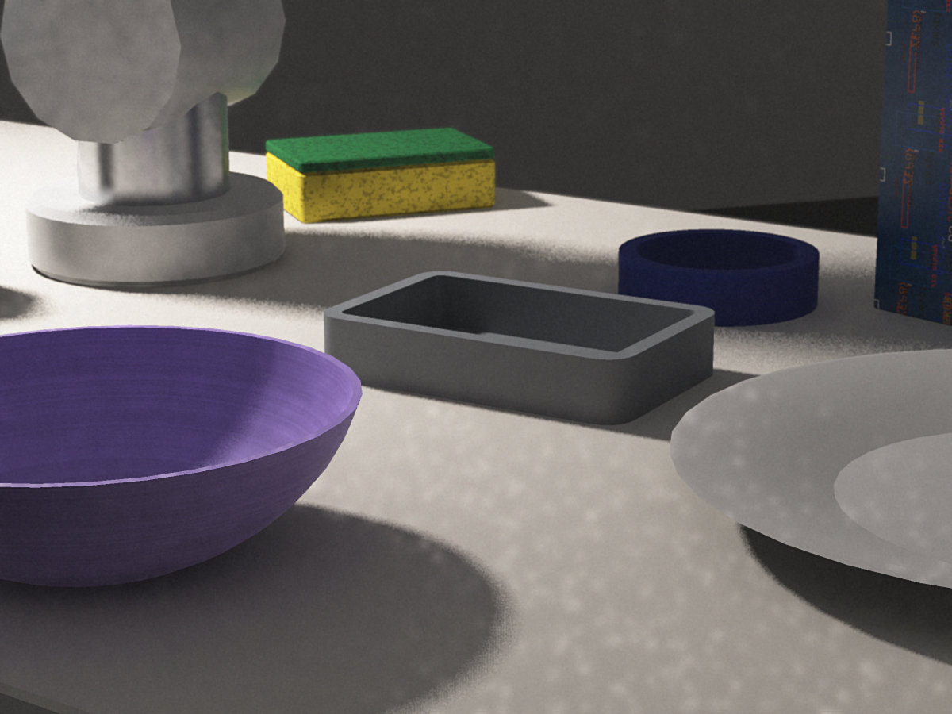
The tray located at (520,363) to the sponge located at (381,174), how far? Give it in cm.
36.4
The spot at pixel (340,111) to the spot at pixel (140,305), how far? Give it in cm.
293.6
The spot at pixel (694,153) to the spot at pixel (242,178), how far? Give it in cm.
309.6
